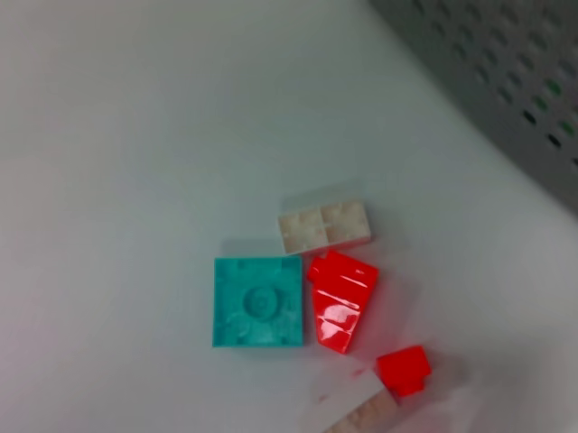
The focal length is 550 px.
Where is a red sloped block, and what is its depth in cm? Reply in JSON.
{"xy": [340, 299], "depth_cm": 18.8}
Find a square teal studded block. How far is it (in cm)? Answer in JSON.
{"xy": [256, 300], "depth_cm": 19.3}
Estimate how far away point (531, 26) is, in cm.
13.6
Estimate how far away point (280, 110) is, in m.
0.219
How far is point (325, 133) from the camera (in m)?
0.215
